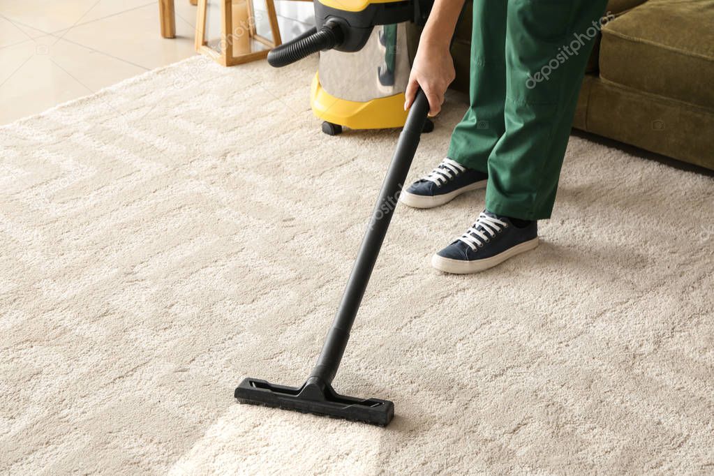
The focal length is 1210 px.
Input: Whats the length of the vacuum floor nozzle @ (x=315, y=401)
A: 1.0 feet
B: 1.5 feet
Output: A: 1.0 feet
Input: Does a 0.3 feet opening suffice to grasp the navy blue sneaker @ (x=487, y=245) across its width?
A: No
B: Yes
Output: A: No
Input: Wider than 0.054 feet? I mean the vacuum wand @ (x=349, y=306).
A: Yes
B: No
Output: A: Yes
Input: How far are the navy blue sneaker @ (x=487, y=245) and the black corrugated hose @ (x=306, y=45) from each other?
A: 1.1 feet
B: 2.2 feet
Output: B: 2.2 feet
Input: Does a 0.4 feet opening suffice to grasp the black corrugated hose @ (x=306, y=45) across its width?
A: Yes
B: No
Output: A: Yes
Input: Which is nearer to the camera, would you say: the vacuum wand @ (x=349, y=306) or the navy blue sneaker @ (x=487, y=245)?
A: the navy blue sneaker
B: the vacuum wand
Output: B: the vacuum wand
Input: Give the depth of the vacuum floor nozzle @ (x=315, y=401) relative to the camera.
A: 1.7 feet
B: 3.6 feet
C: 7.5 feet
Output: C: 7.5 feet
